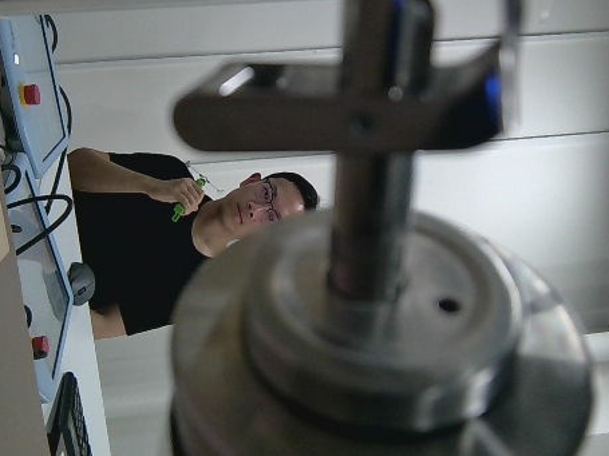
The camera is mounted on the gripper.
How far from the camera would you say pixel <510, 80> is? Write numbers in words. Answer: Fourteen centimetres
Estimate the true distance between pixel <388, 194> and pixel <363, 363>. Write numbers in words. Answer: Four centimetres
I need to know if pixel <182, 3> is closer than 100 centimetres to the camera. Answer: Yes
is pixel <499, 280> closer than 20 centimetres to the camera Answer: Yes
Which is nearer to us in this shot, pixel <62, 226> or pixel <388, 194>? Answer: Pixel <388, 194>
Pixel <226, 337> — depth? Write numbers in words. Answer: Fifteen centimetres
